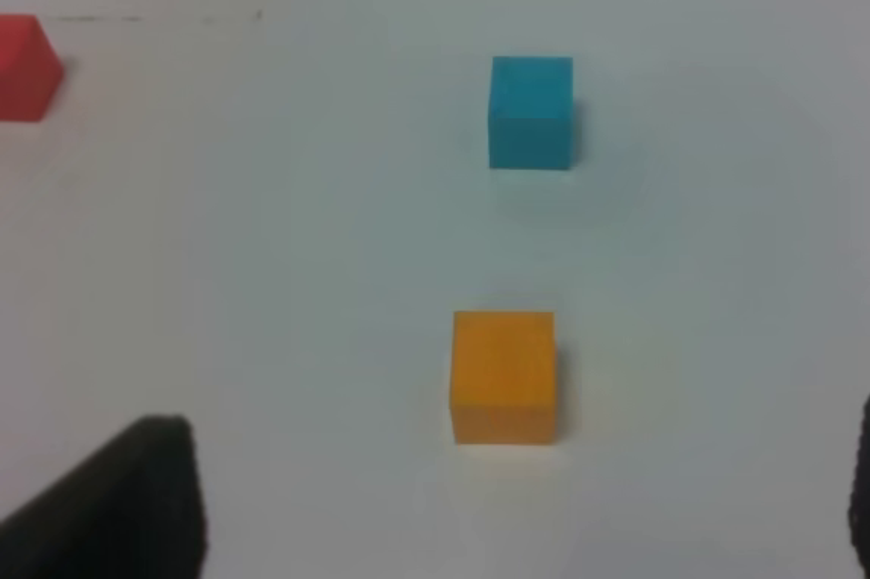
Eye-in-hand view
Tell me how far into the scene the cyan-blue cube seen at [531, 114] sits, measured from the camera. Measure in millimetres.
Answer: Roughly 387 millimetres
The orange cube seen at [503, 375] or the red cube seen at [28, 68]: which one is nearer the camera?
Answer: The orange cube
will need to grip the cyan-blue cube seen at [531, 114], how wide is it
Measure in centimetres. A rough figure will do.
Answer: Roughly 4 centimetres
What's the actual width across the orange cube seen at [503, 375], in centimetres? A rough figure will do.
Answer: Roughly 4 centimetres
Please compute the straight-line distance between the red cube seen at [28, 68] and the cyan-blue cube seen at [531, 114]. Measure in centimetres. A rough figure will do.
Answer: Roughly 23 centimetres
